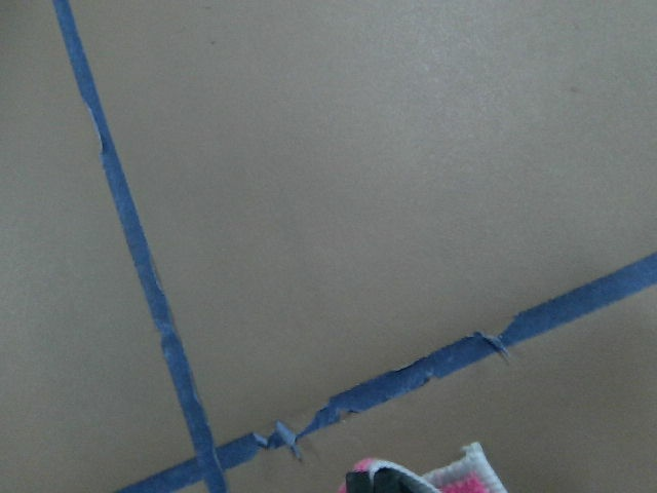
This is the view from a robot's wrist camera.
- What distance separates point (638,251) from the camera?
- The camera is 17.7 cm from point (638,251).
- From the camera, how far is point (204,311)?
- About 22.0 cm from the camera.
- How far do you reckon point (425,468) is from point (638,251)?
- Roughly 11.5 cm.
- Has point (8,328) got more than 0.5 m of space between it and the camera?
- nope
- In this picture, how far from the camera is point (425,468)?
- That's 18.2 cm.
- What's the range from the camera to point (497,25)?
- Approximately 20.9 cm.
